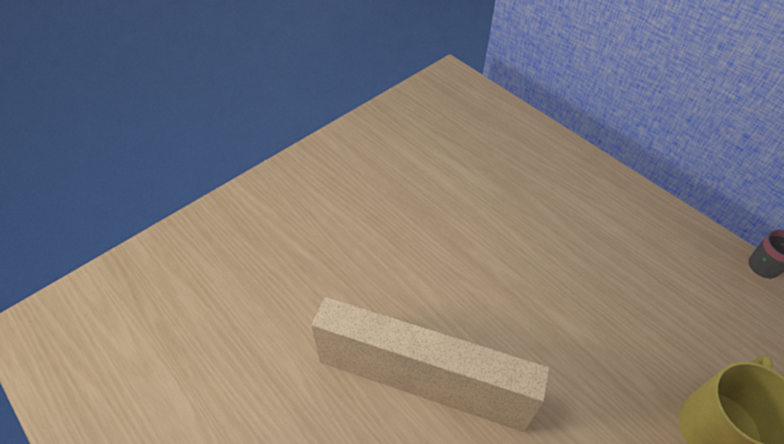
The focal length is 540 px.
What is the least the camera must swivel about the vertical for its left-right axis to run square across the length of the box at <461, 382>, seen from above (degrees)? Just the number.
72
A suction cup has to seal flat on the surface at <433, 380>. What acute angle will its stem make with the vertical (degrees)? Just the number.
90
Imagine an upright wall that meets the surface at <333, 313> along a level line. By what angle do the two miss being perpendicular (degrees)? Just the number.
0
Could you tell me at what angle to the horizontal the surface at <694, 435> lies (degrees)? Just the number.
90
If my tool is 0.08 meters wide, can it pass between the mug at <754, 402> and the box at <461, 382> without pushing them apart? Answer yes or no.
Yes
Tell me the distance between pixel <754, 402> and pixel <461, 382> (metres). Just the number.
0.35
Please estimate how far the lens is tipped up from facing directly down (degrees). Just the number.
37
